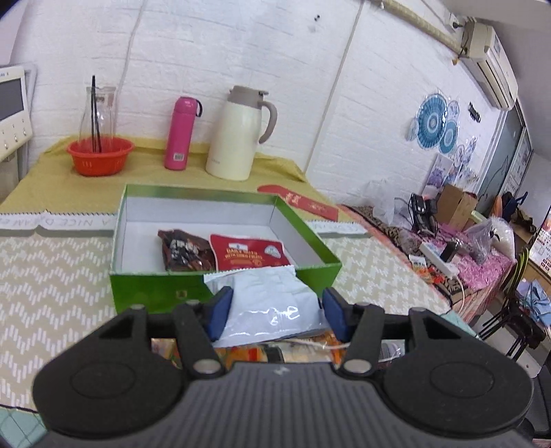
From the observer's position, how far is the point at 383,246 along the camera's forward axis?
0.597m

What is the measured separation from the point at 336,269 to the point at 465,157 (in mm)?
1732

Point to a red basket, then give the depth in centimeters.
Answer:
[100,155], 42.9 centimeters

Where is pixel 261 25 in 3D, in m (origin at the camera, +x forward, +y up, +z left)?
(0.576, 0.597, 0.065)

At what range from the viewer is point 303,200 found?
2.298ft

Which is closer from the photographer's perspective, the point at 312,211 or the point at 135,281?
the point at 135,281

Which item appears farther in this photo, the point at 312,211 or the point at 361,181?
the point at 361,181

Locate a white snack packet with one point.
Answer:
(269,303)

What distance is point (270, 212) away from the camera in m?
0.492

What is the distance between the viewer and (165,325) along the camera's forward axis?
0.282 feet

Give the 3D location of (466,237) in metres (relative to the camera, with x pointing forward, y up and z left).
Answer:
(1.130, -0.046, -0.985)

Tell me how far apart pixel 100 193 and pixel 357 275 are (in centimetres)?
52.8

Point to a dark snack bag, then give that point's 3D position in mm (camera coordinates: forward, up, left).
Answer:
(183, 251), at (320, -29, 133)

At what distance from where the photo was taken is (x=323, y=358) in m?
0.267

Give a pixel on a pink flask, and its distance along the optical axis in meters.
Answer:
(183, 132), 0.599 meters

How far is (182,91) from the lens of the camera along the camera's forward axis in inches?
23.57

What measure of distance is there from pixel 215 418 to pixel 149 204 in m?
0.399

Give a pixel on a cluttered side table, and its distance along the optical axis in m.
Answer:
(480, 274), 0.918 m

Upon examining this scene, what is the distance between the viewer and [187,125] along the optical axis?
59.8cm

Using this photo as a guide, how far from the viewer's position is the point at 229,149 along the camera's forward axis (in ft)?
2.131

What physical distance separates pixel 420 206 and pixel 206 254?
1.113 m

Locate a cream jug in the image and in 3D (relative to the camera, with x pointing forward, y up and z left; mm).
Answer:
(241, 138), at (641, 240, 112)

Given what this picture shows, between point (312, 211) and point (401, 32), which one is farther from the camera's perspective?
point (401, 32)
